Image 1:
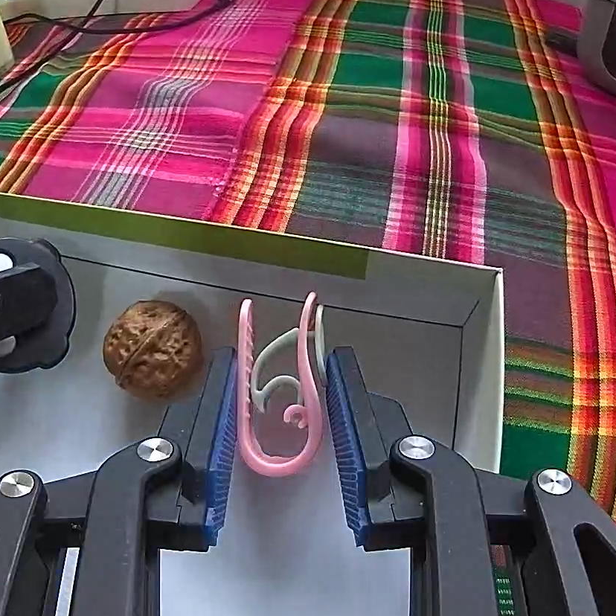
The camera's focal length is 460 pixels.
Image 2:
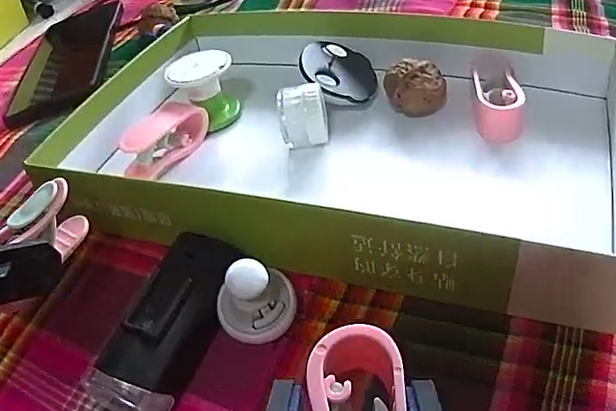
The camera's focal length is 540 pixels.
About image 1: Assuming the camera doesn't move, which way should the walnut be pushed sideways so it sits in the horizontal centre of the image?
right
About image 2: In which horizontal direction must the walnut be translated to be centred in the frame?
left
